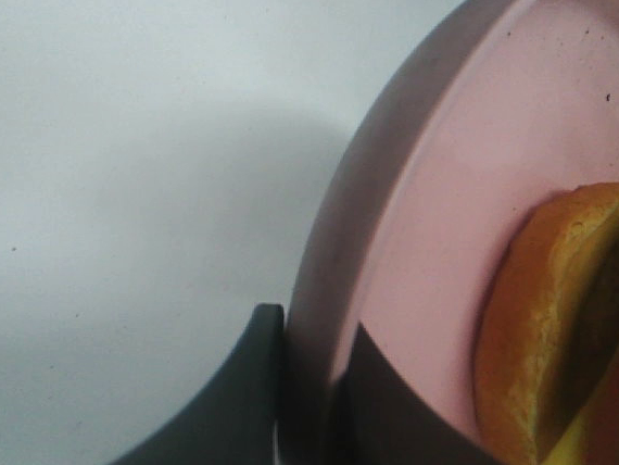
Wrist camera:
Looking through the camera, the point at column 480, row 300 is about 16.2 centimeters away.
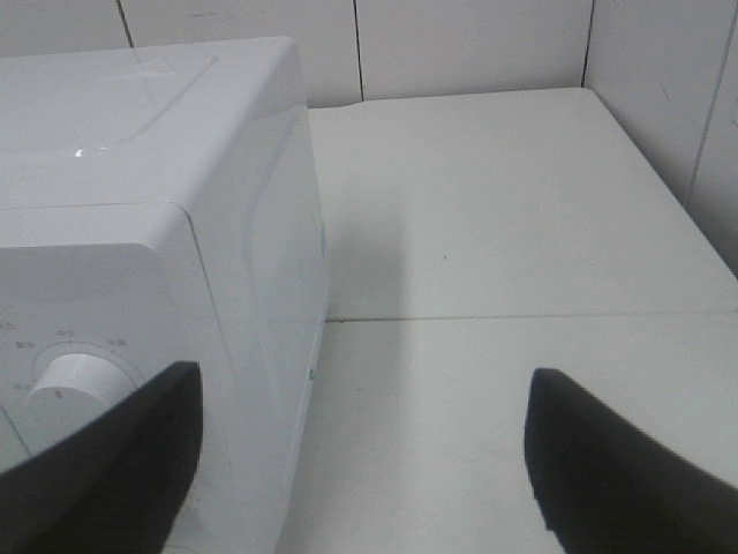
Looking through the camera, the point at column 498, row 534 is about 35.9 centimeters away.
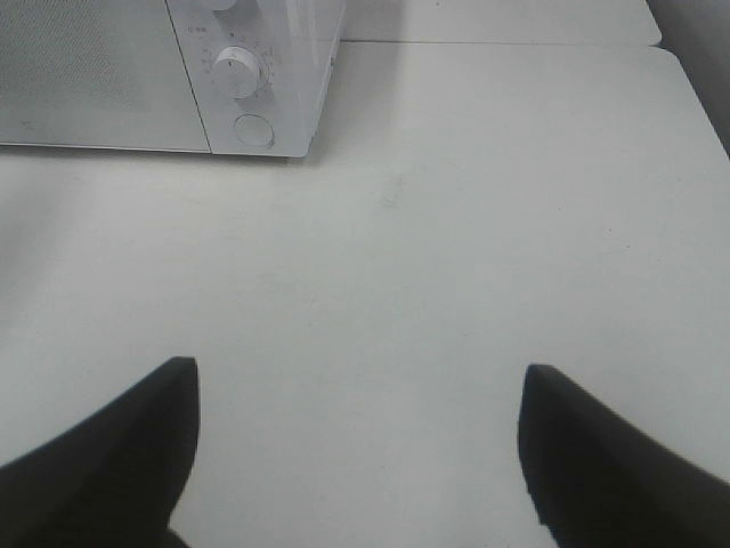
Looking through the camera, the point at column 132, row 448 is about 8.4 centimeters away.
